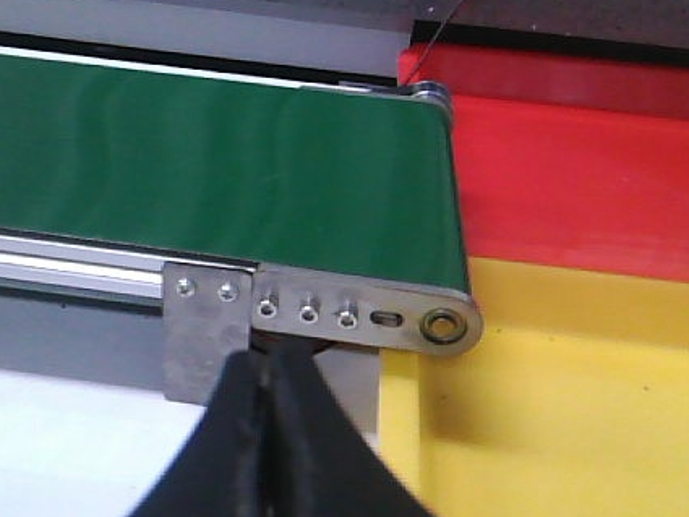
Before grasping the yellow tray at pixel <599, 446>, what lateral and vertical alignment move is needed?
126 millimetres right and 130 millimetres down

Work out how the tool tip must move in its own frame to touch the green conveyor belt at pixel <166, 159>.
46 millimetres left, 36 millimetres down and 230 millimetres forward

